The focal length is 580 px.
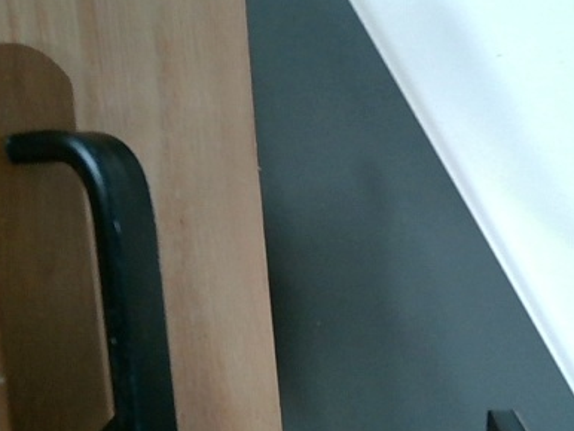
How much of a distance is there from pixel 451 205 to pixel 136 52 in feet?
0.79

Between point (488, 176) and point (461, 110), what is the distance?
1.77 inches

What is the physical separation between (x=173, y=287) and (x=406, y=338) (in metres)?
0.24

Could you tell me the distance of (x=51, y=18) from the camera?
0.16 m

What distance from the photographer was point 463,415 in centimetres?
37.6

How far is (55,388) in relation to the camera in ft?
0.49

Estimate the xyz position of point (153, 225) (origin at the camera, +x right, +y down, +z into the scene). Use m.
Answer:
(-0.030, 0.002, 0.135)

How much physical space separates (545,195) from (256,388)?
0.22m

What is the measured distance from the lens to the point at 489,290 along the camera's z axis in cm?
35.8

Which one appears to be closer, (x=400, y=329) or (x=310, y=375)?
(x=400, y=329)

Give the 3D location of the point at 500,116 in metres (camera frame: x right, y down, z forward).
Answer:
(0.132, -0.061, 0.343)

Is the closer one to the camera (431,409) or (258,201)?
(258,201)

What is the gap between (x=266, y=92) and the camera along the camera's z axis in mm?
430

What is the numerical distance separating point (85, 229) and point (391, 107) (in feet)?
0.86

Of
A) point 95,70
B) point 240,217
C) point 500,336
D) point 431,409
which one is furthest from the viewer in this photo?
point 431,409

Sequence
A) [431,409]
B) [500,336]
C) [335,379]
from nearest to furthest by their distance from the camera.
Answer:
[500,336] → [431,409] → [335,379]

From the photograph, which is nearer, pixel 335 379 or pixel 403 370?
pixel 403 370

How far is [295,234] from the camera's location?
430 millimetres

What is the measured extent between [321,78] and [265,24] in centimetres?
6.2

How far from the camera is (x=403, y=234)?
385 mm

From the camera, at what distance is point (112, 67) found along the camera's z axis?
0.584 ft

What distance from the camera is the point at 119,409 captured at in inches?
4.90

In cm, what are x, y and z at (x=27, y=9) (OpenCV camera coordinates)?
(-6.7, -5.4, 15.8)
